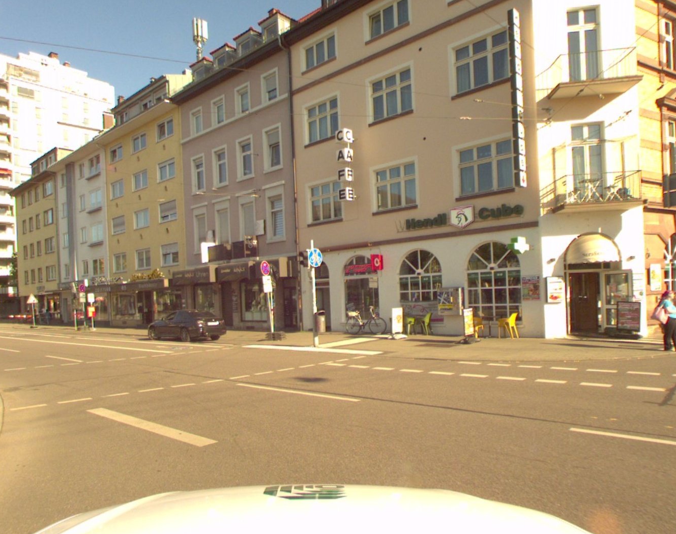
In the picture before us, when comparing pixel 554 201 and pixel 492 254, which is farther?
pixel 492 254

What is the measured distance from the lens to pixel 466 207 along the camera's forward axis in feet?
61.9

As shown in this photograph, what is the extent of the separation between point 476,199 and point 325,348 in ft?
26.7

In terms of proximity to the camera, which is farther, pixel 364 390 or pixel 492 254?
pixel 492 254

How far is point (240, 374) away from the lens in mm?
10125

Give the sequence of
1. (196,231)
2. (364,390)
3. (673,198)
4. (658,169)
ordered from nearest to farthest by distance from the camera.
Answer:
(364,390)
(673,198)
(658,169)
(196,231)

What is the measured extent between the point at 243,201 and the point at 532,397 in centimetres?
2240

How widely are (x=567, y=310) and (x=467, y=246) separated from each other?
4.03 meters

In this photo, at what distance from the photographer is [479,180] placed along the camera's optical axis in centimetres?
1893

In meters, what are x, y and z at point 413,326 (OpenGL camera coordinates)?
(2.97, -2.42, -20.38)

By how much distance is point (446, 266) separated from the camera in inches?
766

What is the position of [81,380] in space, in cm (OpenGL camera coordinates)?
(-521, -226, -943)

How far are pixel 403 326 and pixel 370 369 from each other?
10.2 m

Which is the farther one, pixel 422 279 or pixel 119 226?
pixel 119 226

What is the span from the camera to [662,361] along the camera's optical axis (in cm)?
1086

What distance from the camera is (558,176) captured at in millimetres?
16966

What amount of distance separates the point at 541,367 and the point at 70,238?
42.6 metres

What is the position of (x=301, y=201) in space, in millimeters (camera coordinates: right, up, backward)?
(-1946, 3155, -24446)

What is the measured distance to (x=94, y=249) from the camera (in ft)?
133

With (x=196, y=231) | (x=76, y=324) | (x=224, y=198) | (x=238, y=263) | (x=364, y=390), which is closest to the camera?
(x=364, y=390)

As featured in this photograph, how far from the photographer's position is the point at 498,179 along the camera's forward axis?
18384mm

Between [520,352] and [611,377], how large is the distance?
13.3ft

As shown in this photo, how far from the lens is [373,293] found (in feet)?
83.7
